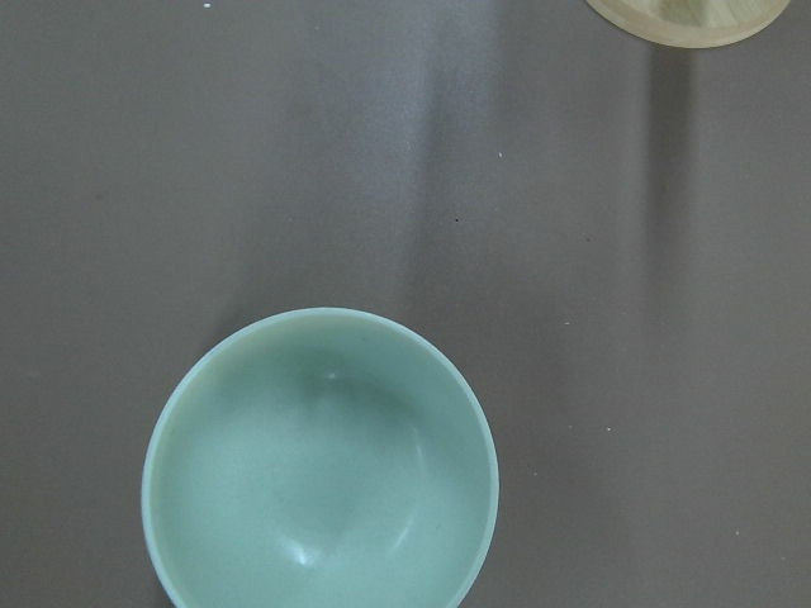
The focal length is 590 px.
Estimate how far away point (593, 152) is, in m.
0.317
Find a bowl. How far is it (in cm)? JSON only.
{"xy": [322, 468], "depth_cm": 27.4}
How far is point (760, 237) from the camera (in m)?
0.311
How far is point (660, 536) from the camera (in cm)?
27.9
